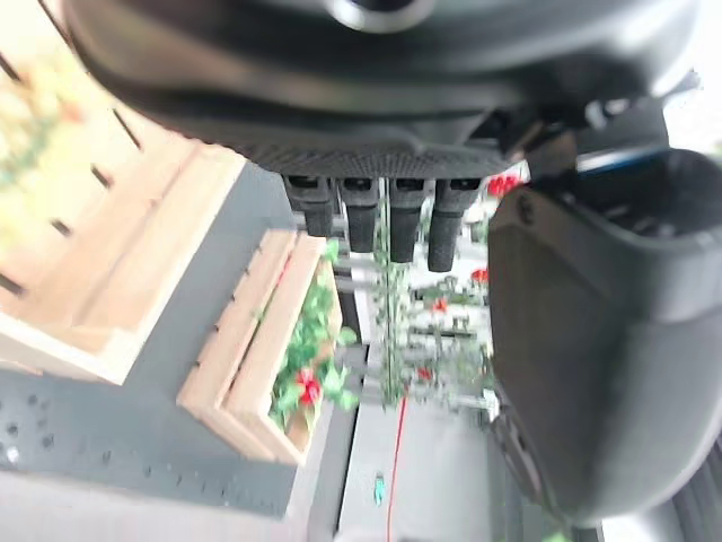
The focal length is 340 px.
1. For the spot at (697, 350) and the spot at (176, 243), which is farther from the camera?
spot at (176, 243)
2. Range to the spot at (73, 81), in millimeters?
285
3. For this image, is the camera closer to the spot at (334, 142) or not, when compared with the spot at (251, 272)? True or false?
true
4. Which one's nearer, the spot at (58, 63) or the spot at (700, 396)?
spot at (700, 396)
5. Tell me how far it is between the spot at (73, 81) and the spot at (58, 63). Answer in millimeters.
15
